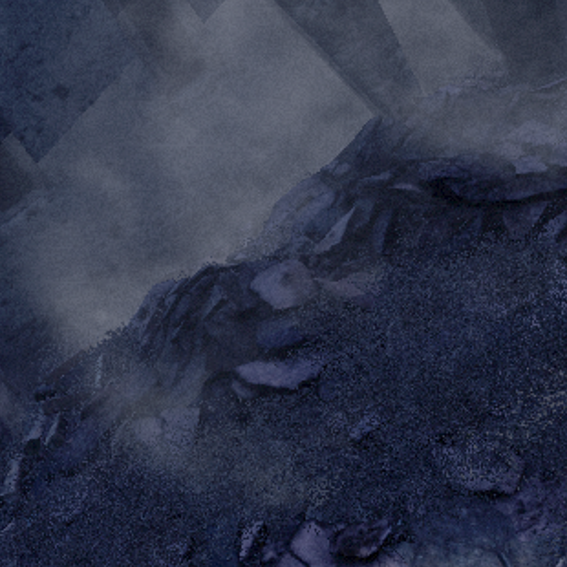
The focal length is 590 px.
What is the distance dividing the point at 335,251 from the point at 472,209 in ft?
4.05

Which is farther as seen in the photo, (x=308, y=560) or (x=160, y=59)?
(x=160, y=59)

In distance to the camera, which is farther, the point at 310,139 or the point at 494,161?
the point at 310,139

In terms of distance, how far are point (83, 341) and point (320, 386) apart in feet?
15.0

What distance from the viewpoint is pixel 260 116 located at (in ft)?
27.5

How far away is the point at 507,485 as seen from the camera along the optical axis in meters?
3.48

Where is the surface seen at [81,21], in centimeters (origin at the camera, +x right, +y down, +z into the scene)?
(-258, -334, 709)

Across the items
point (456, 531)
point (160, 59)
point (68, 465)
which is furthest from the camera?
point (160, 59)

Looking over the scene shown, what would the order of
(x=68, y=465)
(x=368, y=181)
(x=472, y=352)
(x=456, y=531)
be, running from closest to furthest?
(x=456, y=531), (x=472, y=352), (x=68, y=465), (x=368, y=181)

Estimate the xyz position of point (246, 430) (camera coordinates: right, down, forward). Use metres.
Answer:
(-0.32, 1.15, 4.62)

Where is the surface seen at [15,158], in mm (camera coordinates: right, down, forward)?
(-3590, -1677, 7375)

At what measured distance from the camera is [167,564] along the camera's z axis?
380 centimetres

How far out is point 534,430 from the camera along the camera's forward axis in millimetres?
3540

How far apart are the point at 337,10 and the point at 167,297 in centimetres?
406

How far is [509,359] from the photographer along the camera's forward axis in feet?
12.7

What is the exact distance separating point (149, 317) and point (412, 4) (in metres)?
5.94

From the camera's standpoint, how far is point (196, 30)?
790 cm

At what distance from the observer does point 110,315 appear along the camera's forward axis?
26.2 ft

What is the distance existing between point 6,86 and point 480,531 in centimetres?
693

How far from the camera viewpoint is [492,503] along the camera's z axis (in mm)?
3485

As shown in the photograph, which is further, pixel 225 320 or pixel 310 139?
pixel 310 139

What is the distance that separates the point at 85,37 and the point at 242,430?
5573 millimetres

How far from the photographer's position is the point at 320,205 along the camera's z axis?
6.89 m
